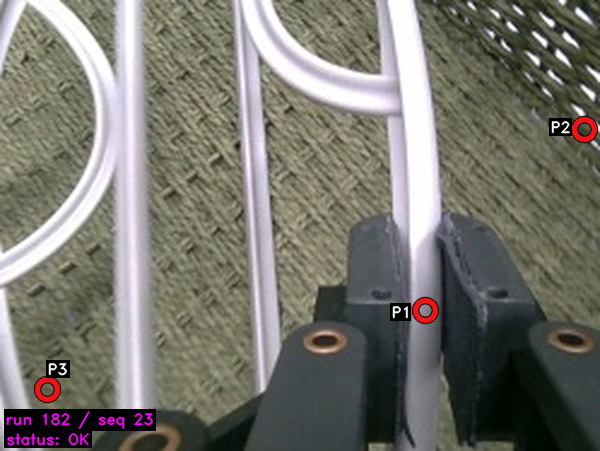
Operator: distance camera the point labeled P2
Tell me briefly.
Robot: About 8.1 inches from the camera.
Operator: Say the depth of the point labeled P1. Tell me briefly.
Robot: Approximately 3.5 inches.
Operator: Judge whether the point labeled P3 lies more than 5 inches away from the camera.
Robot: Yes.
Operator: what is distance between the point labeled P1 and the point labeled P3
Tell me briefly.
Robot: Roughly 6.6 inches in a straight line.
